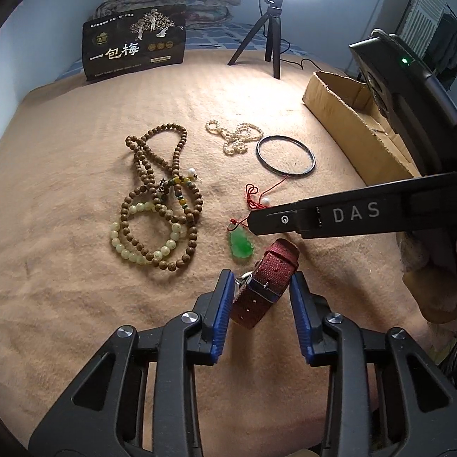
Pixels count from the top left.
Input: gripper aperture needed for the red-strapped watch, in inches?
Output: 0.8
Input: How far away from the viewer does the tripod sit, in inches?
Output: 13.8
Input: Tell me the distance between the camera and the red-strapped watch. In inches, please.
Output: 4.1
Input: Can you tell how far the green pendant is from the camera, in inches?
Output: 6.8
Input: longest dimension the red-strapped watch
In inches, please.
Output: 2.2
